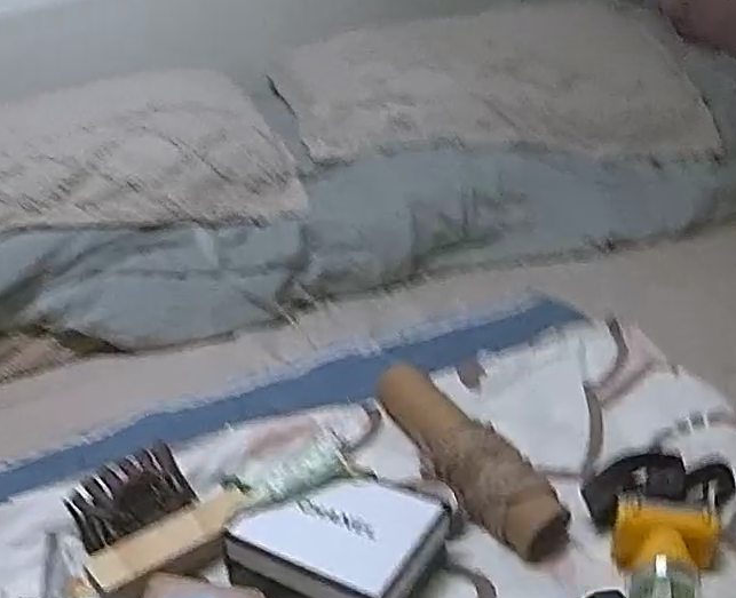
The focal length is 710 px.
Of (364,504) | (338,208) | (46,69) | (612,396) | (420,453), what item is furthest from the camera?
(46,69)

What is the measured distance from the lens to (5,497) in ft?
1.671

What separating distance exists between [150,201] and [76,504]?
423 mm

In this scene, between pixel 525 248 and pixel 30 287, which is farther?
pixel 525 248

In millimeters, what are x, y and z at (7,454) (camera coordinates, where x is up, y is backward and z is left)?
(-139, -580, 333)

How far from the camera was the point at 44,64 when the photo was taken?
1048 millimetres

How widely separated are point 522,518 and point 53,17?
105.6cm

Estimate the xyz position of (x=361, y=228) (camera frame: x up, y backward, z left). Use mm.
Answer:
(84, -837, 7)

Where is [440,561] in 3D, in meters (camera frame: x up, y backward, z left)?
(-0.168, -0.432, -0.050)

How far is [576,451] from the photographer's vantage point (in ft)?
1.744

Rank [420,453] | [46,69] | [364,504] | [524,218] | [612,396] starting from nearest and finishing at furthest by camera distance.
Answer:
[364,504] < [420,453] < [612,396] < [524,218] < [46,69]

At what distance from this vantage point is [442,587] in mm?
421

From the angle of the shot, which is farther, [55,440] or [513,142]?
[513,142]

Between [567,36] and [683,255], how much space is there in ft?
1.382

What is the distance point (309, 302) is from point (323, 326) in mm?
50

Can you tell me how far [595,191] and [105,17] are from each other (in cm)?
82.5

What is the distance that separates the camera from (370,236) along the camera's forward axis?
2.750 feet

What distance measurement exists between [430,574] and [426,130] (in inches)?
25.47

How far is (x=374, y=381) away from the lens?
24.49 inches

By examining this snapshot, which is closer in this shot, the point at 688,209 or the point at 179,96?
the point at 179,96

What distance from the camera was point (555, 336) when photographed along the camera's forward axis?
2.122ft

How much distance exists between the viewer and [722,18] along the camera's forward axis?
1237 millimetres

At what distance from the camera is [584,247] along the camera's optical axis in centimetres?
92.2
